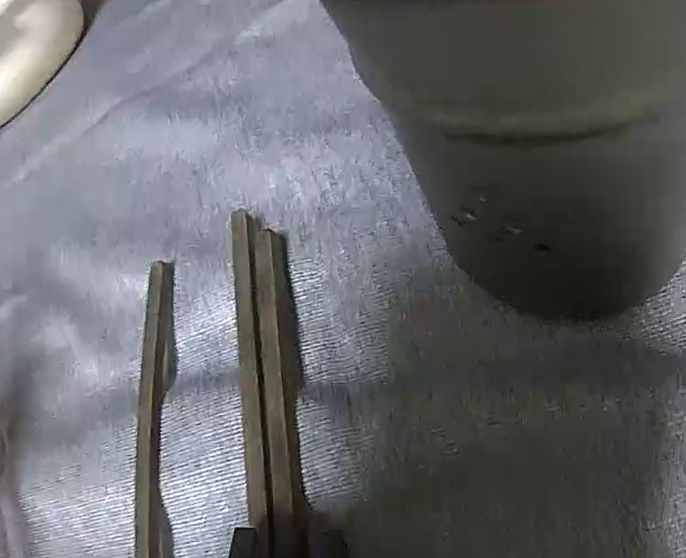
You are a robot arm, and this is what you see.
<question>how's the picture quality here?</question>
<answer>it's a bit soft and grainy, with dim, uneven lighting.</answer>
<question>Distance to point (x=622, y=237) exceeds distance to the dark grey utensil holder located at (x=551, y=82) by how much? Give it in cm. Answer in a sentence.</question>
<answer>Point (x=622, y=237) is farther by 3.1 cm.</answer>
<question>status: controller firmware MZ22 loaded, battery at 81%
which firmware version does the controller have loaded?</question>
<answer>MZ22</answer>
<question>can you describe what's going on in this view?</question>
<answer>a few thin wooden sticks lie on a wrinkled silvery-grey cloth, with a big greyish cup-like container near them. part of a smooth cream-coloured object shows in a corner, and dark gripper tips poke in at the edge.</answer>
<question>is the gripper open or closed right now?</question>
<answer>looks partly open</answer>
